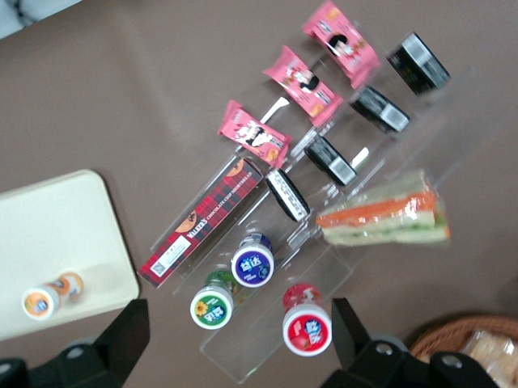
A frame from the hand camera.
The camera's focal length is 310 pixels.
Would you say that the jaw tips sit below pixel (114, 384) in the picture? nope
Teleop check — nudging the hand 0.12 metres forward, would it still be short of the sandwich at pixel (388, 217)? yep
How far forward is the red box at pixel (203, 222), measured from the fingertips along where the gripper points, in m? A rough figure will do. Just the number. 0.30
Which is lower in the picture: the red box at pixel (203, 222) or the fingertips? the fingertips
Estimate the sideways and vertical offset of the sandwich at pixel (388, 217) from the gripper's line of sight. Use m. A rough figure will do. right by 0.14; up by 0.01
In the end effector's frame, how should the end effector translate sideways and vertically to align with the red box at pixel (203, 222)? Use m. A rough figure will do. left by 0.08; down by 0.03
